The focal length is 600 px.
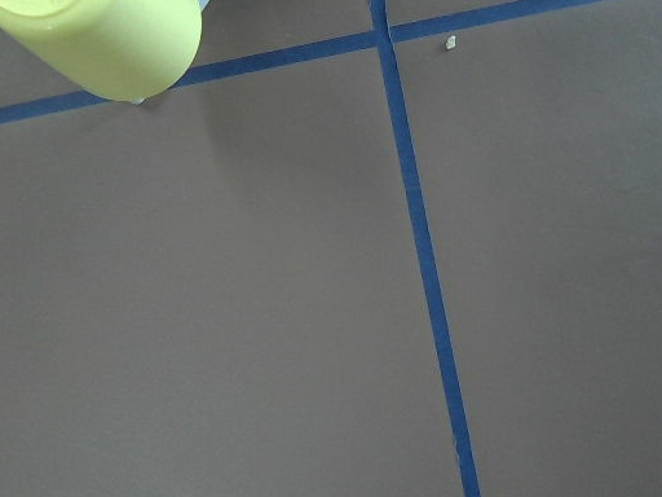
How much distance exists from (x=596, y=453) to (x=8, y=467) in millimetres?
372

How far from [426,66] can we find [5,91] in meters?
0.258

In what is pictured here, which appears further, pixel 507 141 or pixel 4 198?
pixel 4 198

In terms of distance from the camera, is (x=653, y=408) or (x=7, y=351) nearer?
(x=653, y=408)

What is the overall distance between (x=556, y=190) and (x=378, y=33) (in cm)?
14.4

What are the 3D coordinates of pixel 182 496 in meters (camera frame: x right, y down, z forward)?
(-0.094, 0.157, 0.387)

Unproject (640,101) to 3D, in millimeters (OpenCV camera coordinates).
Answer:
(186, -88, 352)

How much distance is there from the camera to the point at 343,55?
0.363 m

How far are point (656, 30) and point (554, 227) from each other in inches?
5.18

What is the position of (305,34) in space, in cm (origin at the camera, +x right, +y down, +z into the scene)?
(-1.5, -13.0, 36.4)

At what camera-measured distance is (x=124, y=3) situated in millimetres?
226

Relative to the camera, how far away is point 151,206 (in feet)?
1.237

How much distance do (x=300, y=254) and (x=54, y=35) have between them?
0.190m

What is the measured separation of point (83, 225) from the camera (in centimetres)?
38.1

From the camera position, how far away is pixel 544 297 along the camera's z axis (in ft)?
1.193

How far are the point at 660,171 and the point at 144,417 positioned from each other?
353 millimetres

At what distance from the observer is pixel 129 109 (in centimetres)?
37.4

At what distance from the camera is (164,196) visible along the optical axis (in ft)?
1.234

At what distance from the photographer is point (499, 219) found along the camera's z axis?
363 millimetres

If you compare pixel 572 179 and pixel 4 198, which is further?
pixel 4 198

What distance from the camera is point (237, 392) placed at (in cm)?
38.1
